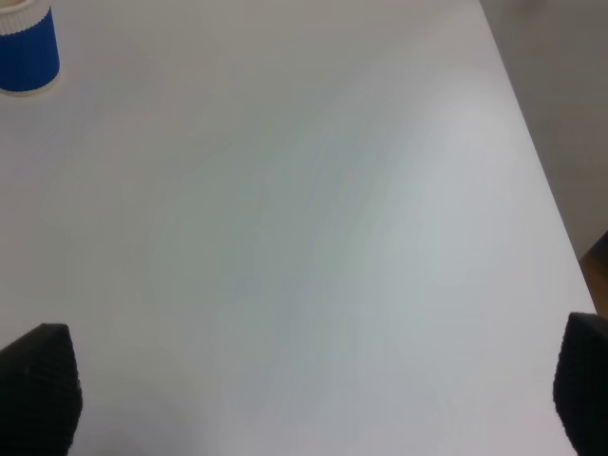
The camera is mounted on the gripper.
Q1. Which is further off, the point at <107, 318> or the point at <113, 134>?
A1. point at <113, 134>

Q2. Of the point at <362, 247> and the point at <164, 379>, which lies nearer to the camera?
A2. point at <164, 379>

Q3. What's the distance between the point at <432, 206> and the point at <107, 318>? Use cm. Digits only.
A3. 24.1

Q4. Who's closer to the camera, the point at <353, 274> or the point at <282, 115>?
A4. point at <353, 274>

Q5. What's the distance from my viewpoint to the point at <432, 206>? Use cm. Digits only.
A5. 42.9

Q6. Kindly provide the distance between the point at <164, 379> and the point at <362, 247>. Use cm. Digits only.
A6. 15.8

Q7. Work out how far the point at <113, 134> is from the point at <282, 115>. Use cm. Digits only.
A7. 13.0

